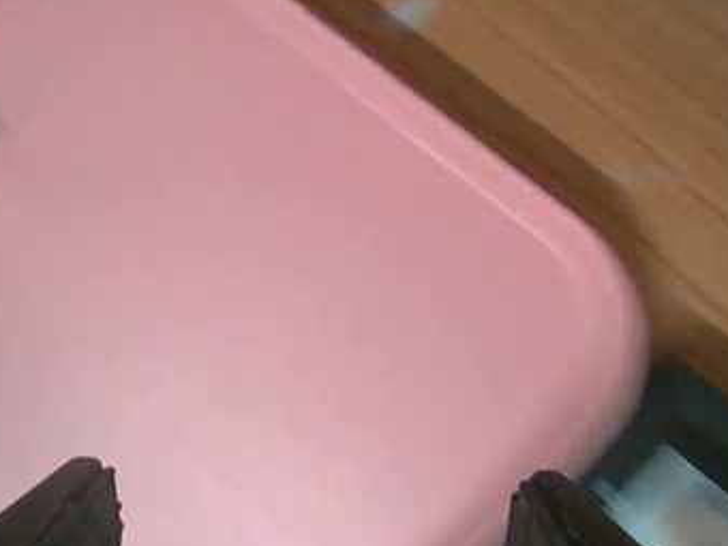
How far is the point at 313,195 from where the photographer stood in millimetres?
206

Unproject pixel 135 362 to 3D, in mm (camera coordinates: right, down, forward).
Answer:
(-61, 24, 222)

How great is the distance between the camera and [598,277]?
0.188 metres

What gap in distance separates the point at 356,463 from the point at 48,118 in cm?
12.1

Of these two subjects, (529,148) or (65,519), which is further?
(529,148)

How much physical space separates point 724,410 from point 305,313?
0.096m

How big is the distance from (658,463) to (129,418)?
0.132 metres

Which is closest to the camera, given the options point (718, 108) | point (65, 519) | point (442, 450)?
point (65, 519)

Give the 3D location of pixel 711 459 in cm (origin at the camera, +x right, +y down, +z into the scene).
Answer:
(7.2, 3.9, 18.2)

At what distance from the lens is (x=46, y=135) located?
0.218m

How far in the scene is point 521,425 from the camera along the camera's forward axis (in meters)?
0.203

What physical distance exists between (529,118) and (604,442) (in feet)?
0.242

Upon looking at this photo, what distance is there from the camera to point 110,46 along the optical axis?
0.691 feet

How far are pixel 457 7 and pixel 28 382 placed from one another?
15.2cm

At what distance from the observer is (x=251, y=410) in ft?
0.712

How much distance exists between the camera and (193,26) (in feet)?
0.674

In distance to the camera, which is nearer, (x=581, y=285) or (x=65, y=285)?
(x=581, y=285)

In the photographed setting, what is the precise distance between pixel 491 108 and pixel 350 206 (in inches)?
1.61

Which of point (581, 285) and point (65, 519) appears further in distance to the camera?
point (581, 285)

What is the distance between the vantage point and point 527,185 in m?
0.185

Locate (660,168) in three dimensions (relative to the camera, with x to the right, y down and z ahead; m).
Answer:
(0.066, -0.024, 0.191)

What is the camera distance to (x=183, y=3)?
20.5 cm

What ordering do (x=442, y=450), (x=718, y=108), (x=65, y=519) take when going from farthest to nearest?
(x=442, y=450) > (x=718, y=108) > (x=65, y=519)
